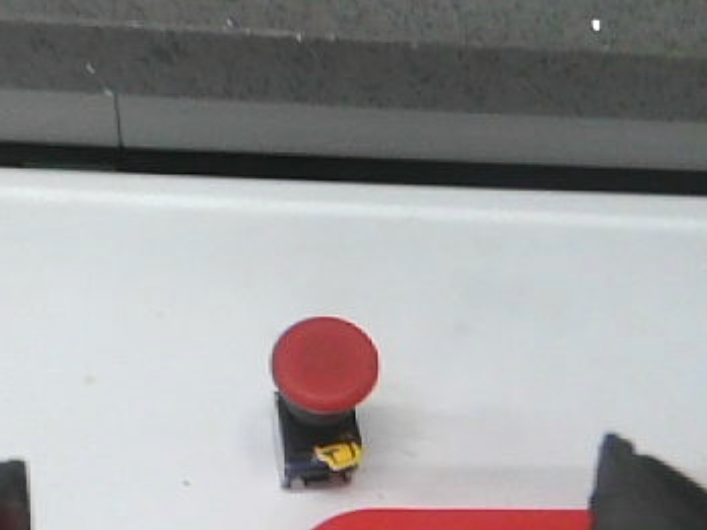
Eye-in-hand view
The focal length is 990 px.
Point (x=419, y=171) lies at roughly 51 cm from the camera.
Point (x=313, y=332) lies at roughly 36 cm from the camera.
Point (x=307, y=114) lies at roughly 47 cm from the camera.
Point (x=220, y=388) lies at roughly 42 cm from the camera.
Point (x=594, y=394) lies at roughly 44 cm from the camera.
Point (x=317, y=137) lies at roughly 48 cm from the camera.
